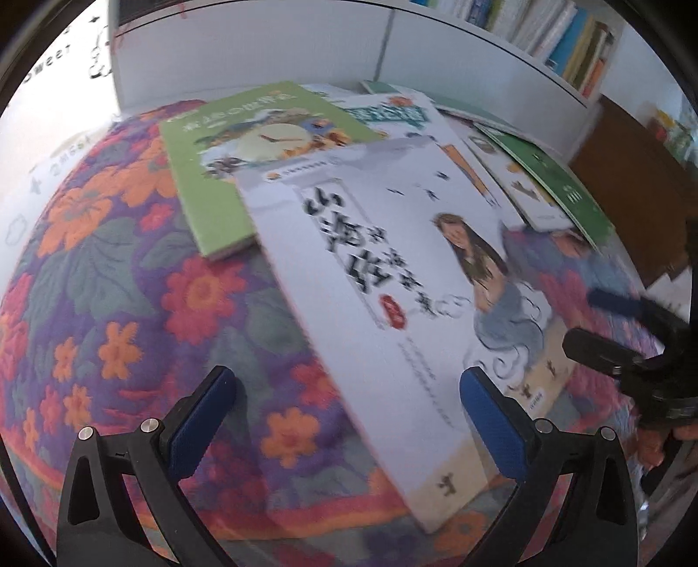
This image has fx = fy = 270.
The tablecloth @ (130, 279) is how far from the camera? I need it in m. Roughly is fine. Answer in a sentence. The camera is separated from the tablecloth @ (130, 279) by 0.12 m.
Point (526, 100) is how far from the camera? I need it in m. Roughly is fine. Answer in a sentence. The camera is separated from point (526, 100) by 0.34 m.
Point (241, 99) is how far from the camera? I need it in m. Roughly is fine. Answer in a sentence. The camera is separated from point (241, 99) by 0.22 m.
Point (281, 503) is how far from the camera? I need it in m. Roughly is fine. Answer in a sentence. The camera is separated from point (281, 503) by 0.08 m.
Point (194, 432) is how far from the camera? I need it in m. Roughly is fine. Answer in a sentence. The camera is separated from point (194, 432) by 0.07 m.
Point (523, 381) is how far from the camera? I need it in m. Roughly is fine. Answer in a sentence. The camera is separated from point (523, 381) by 0.12 m.
